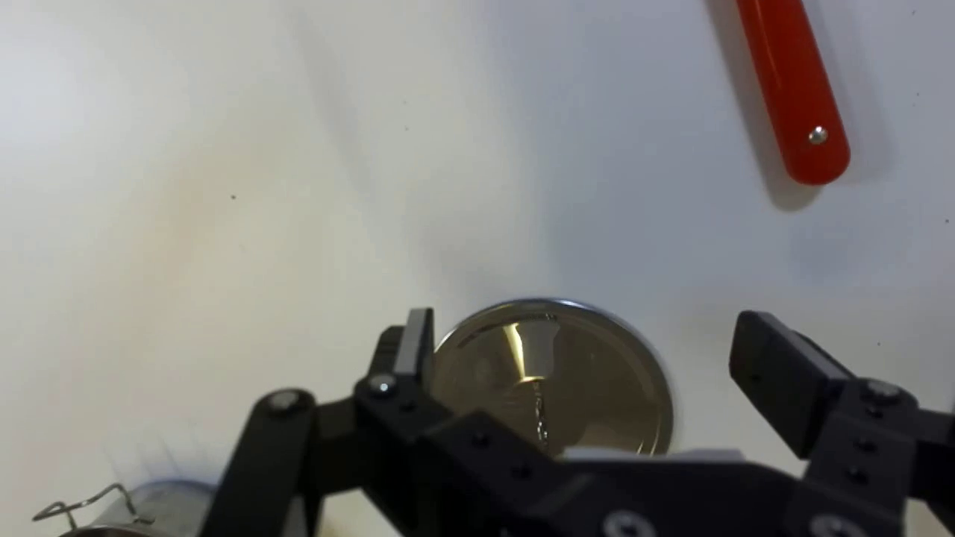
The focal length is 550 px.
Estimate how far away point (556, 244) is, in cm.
20.3
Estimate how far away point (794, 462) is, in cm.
21.6
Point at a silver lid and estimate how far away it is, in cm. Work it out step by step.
Pixel: (542, 362)
Edges: (454, 329), (672, 426)
Apparent span = sqrt((672 - 454)^2 + (426 - 329)^2) = 239 px
True span: about 9.4 cm
Depth = focal length * true span / apparent span = 550 * 9.4 / 239 = 21.6 cm
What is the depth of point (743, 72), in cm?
17.8
